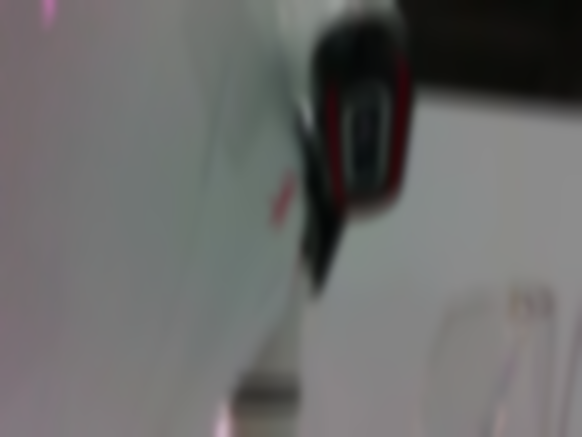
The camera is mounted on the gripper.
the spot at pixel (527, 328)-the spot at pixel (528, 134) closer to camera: the spot at pixel (527, 328)
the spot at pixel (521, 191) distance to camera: 0.91 metres
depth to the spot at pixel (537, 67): 1.41 metres
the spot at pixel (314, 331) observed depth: 0.87 metres
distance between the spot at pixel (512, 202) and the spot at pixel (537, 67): 0.67 metres
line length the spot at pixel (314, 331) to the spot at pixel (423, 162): 0.35 metres
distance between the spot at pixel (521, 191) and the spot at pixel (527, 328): 0.23 metres
